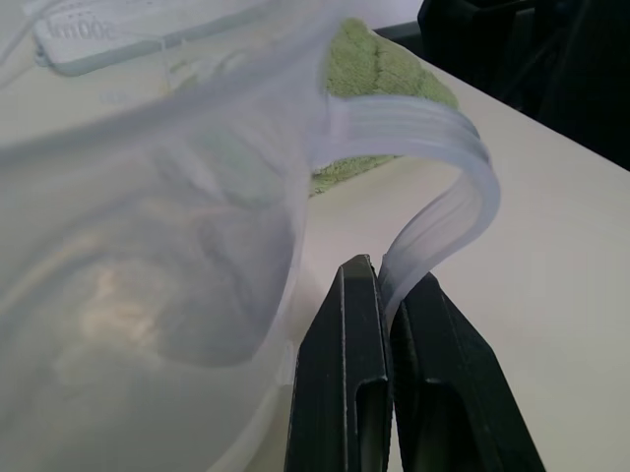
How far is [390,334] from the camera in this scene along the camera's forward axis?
0.233 ft

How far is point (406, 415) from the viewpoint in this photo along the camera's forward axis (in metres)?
0.063

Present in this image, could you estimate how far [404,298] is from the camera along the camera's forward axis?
0.232 ft

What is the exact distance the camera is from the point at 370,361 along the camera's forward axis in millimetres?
60

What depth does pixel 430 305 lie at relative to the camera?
0.069m

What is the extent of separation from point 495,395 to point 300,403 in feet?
0.096

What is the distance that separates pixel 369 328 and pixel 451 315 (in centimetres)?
1.5

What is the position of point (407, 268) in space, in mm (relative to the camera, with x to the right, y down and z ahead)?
(18, 6, 74)

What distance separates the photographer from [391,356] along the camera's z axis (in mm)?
62

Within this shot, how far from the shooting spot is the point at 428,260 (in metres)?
0.074

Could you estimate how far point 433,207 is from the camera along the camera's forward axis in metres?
0.077

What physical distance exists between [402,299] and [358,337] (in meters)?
0.012

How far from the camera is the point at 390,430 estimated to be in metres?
0.063

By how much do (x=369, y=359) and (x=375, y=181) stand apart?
0.134m

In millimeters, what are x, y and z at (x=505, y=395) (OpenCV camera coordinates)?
(30, 24, 58)

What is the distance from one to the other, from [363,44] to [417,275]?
0.636ft

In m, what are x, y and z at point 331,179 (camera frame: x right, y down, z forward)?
(0.010, -0.027, 0.180)
